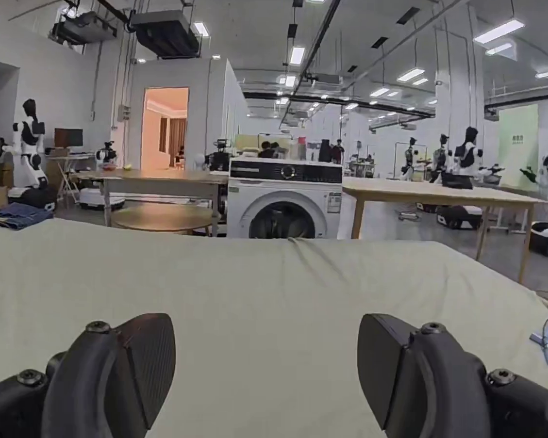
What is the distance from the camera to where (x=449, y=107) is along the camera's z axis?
520.9cm

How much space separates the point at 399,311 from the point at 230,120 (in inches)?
279.51

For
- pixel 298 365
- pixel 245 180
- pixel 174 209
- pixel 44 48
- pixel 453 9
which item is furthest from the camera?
pixel 453 9

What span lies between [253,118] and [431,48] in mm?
5773

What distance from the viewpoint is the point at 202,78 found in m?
5.64

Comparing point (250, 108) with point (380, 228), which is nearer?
point (380, 228)

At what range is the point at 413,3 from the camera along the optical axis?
16.591ft

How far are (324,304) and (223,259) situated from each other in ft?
1.13

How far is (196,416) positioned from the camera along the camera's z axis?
0.27 m

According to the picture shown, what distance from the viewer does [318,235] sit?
4.744 ft

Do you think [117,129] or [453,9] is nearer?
[453,9]

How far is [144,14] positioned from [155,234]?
17.450ft

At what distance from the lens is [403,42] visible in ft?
19.33

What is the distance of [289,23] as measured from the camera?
280.03 inches

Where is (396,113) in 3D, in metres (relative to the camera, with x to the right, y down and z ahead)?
(3.808, -3.189, 7.562)

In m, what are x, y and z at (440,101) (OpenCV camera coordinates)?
(4.090, -2.761, 5.497)

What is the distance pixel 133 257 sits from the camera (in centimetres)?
72.3

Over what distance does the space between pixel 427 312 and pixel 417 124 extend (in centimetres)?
862.5

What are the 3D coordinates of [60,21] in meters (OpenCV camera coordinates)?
(-4.321, -3.897, 3.428)

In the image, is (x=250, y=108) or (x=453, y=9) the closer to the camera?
(x=453, y=9)

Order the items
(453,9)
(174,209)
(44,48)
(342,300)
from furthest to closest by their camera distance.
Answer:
(453,9) > (44,48) > (174,209) > (342,300)

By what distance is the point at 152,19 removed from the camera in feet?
12.90

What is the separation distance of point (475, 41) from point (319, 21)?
486.7 cm
